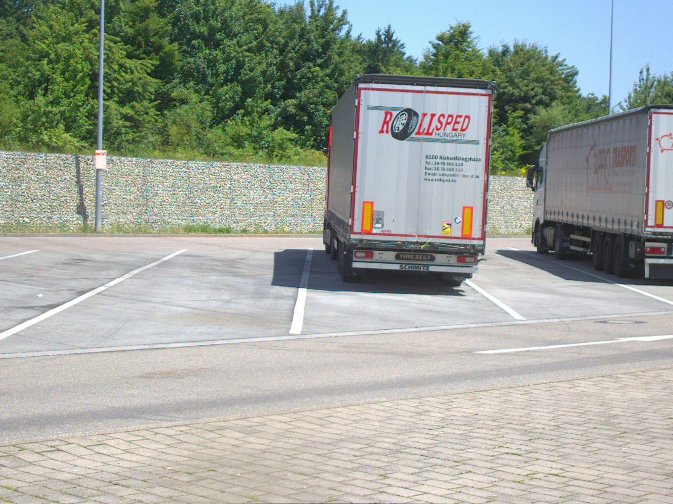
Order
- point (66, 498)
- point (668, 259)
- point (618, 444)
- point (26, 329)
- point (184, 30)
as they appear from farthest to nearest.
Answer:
point (184, 30) → point (668, 259) → point (26, 329) → point (618, 444) → point (66, 498)

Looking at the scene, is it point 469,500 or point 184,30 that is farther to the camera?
point 184,30

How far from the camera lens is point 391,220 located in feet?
87.4

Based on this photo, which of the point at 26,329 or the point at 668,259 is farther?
the point at 668,259

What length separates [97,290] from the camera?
24.6m

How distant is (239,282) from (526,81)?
149ft

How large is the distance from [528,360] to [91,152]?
35678 mm

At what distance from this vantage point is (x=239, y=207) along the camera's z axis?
52879 mm

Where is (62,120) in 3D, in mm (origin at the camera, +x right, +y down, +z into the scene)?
(-9648, -4617, 50662)

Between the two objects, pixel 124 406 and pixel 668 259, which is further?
pixel 668 259

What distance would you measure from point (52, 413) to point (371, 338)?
8.41 meters

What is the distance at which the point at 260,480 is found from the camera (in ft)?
24.9

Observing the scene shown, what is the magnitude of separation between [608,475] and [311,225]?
47.3 m

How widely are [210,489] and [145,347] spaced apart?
31.2 feet

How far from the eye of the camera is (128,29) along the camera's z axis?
54708mm

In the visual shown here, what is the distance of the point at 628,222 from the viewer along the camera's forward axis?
35.1m

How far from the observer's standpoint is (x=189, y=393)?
1219 centimetres

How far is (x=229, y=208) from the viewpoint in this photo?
172ft

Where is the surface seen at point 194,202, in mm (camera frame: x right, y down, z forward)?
(-5057, -1752, 51374)

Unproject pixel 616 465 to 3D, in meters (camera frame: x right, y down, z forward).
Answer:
(1.63, 1.24, 8.43)

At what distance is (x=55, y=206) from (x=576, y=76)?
34860 millimetres

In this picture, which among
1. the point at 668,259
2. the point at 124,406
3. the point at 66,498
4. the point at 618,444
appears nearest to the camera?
the point at 66,498

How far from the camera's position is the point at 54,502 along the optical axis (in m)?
6.91
